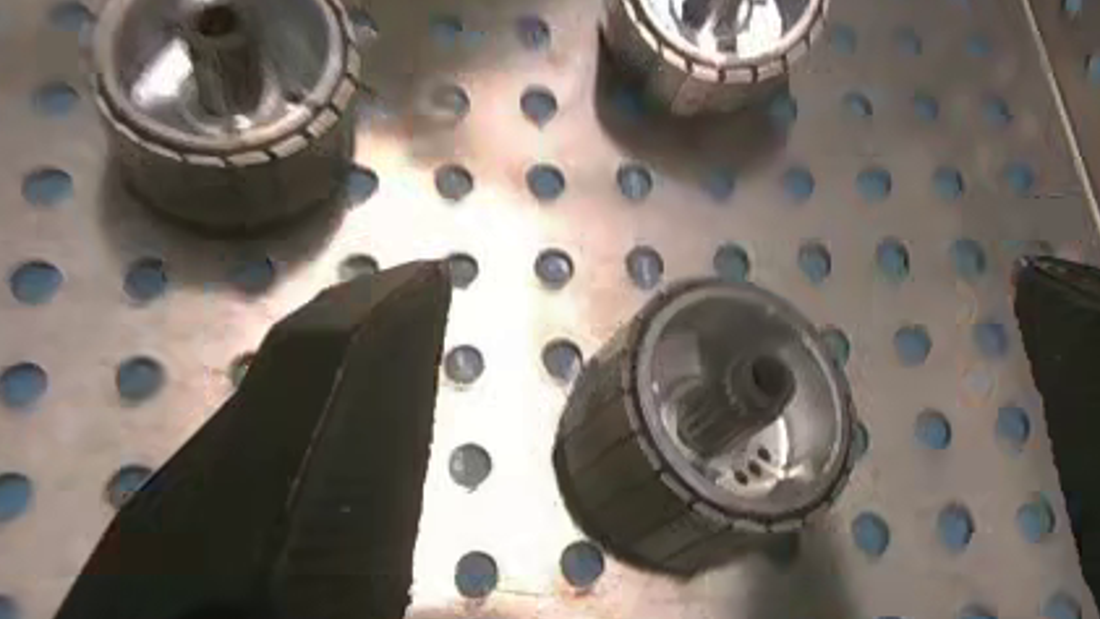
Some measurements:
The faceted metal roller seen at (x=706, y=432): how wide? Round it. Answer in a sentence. The faceted metal roller seen at (x=706, y=432) has a width of 4 cm.
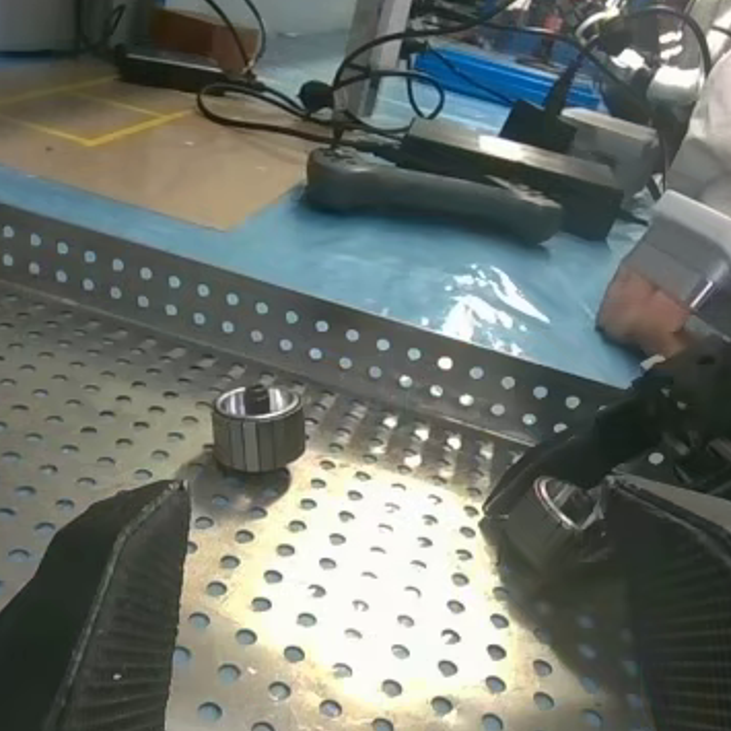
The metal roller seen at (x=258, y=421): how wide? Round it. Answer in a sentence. The metal roller seen at (x=258, y=421) has a width of 3 cm.
